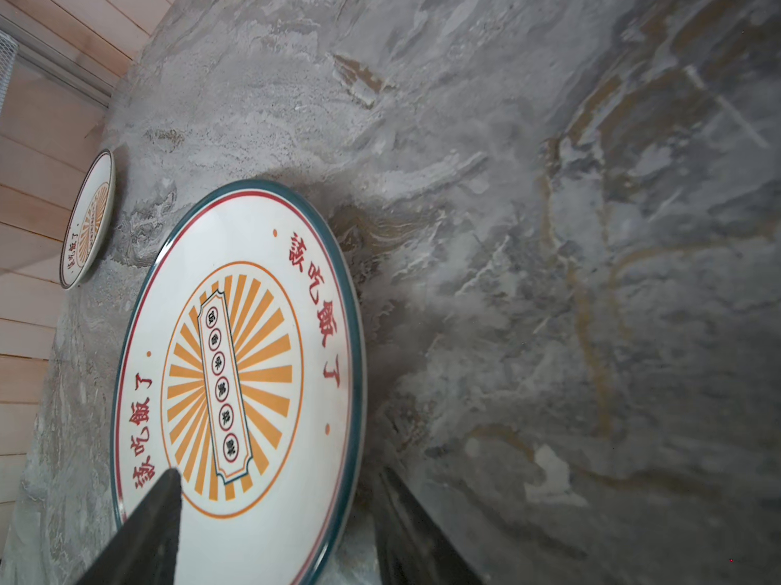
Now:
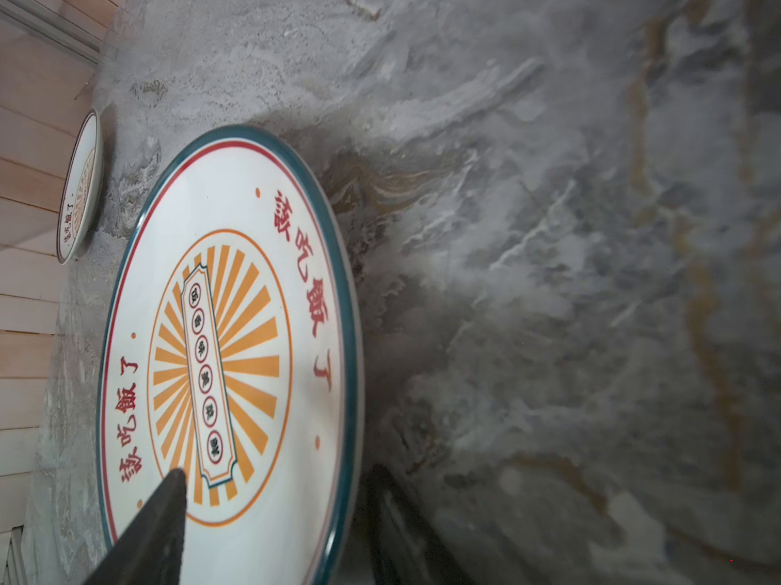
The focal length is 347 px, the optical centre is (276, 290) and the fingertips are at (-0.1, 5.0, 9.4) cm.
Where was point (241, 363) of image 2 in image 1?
[257, 373]
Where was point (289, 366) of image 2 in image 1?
[301, 373]
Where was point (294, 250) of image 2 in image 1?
[306, 279]
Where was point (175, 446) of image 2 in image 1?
[190, 451]
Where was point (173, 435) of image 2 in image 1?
[188, 442]
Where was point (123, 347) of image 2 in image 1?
[138, 364]
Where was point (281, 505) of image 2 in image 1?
[292, 490]
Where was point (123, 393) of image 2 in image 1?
[137, 407]
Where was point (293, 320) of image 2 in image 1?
[305, 334]
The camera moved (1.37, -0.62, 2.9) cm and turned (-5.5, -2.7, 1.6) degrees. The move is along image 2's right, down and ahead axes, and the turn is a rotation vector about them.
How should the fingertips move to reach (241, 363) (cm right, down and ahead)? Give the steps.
In image 1: (257, 373)
Lens distortion: small
Without the rotation = (257, 373) rotated by (5.5, 2.7, -1.6) degrees = (275, 339)
Shift in x = 275 − 241 = 34 px
Pixels from centre = 275 − 276 = -1 px
Depth = (focal length × move right − pixels from centre × move ahead) ÷ shift = (347 × 1.37 − (-1) × 2.9) ÷ 34 = (475.39 − (-2.9)) ÷ 34 = 478.29 ÷ 34 = 14.1 cm
Right of the camera ≈ -1.4 cm
Down from the camera ≈ 2.8 cm
Offset = (right, down, depth) − fingertips = (-1.4, 2.8, 14.1) − (-0.1, 5.0, 9.4) = (-1.3, -2.2, 4.7) cm
Would closing now pinch that exact spot? no
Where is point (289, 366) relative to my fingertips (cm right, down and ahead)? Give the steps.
In image 1: (301, 373)
Lens distortion: small
Without the rotation = (301, 373) rotated by (5.5, 2.7, -1.6) degrees = (319, 338)
Shift in x = 319 − 289 = 30 px
Pixels from centre = 319 − 276 = 43 px
Depth = (focal length × move right − pixels from centre × move ahead) ÷ shift = (347 × 1.37 − 43 × 2.9) ÷ 30 = (475.39 − 124.7) ÷ 30 = 350.69 ÷ 30 = 11.7 cm
Right of the camera ≈ 0.4 cm
Down from the camera ≈ 2.4 cm
Offset = (right, down, depth) − fingertips = (0.4, 2.4, 11.7) − (-0.1, 5.0, 9.4) = (0.5, -2.6, 2.3) cm
Would closing now pinch that exact spot? no
